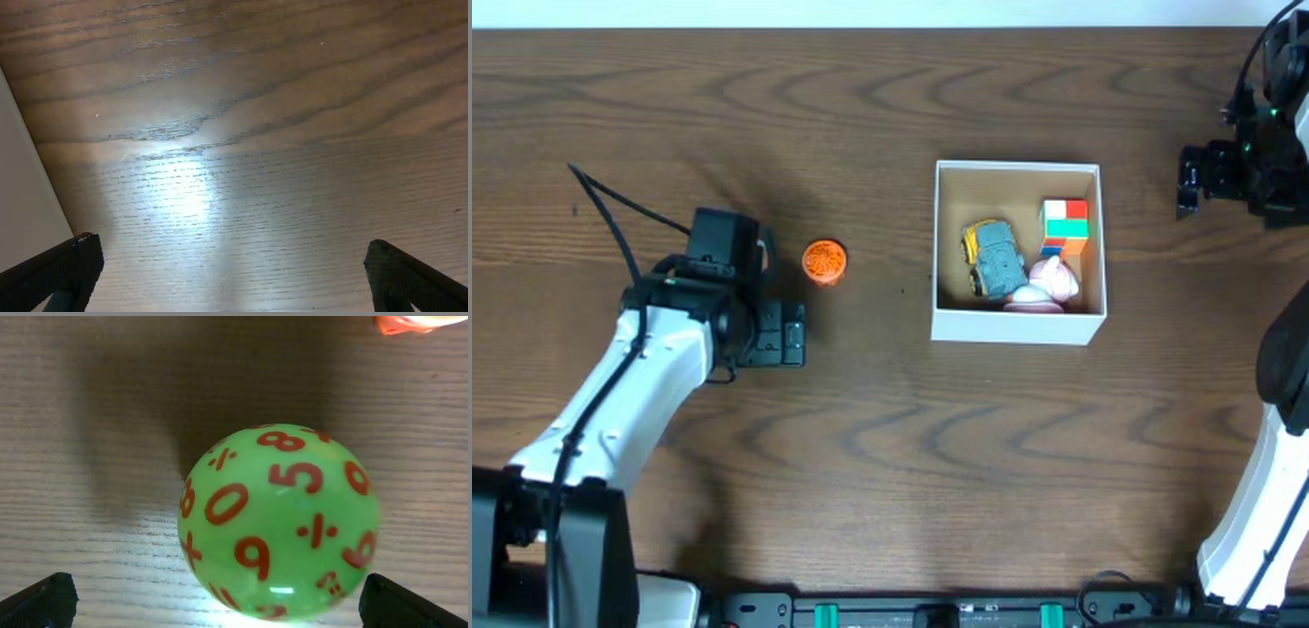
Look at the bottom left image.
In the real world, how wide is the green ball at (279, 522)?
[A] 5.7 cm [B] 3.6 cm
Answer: [A] 5.7 cm
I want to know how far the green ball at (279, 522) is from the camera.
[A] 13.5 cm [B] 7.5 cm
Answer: [B] 7.5 cm
